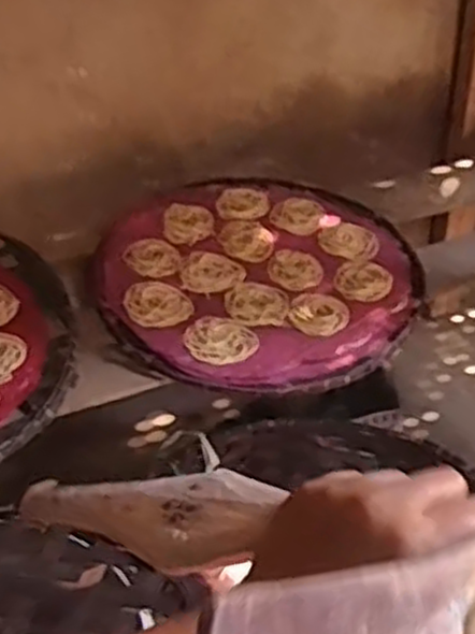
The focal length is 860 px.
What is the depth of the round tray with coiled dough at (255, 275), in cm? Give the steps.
Endpoints: (88, 286), (424, 286)
True span ≈ 40.1 cm
Span in the image = 424 - 88 = 336 px
Distance from the camera = focal length × true span / span in the image = 860 × 40.1 / 336 = 102.6 cm
